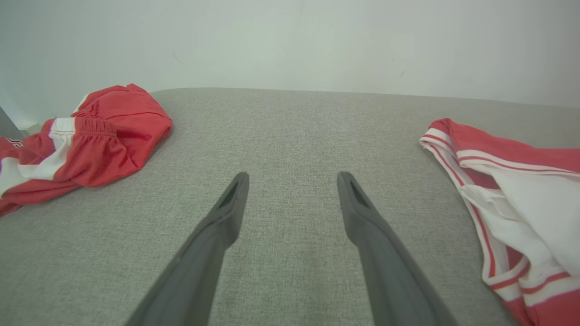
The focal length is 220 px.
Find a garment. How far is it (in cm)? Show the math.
Location: (89, 148)
Edge pixels: (66, 117), (93, 186)
Span in pixels = √((93 − 66)² + (186 − 117)²) = 74 px
Physical span ≈ 6.6 cm
Depth = focal length × physical span / span in pixels = 220 × 6.6 / 74 = 19.6 cm
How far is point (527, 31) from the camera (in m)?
0.478
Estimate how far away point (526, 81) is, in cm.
54.3
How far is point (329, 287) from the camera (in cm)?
15.2
